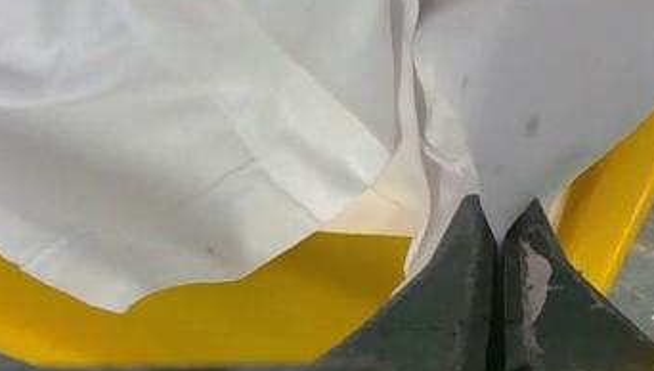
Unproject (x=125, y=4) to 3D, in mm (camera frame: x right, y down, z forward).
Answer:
(-37, -34, 165)

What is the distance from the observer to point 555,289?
3.73 inches

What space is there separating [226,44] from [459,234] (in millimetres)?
71

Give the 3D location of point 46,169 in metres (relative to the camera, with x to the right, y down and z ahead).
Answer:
(-0.059, -0.004, 0.197)

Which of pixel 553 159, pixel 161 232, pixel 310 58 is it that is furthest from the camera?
pixel 161 232

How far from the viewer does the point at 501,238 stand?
0.118m

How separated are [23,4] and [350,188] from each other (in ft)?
0.241

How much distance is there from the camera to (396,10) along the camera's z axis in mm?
157

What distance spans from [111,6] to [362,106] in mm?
51

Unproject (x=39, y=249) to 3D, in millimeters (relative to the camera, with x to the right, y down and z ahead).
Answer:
(-62, 13, 204)

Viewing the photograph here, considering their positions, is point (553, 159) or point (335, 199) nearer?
point (553, 159)

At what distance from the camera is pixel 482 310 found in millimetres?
94

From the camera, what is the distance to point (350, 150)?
0.173 metres

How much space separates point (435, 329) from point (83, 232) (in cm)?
13.1

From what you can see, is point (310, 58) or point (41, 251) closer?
point (310, 58)

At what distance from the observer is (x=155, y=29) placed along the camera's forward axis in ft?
0.551

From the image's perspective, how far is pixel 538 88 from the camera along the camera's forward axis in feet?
0.443

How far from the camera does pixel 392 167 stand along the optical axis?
17.9cm

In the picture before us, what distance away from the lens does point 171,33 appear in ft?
0.551

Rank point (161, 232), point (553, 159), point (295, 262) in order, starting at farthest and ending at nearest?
point (295, 262), point (161, 232), point (553, 159)

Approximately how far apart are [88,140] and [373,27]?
2.77 inches

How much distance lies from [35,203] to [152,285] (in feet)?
0.102

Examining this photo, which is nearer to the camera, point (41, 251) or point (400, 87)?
point (400, 87)
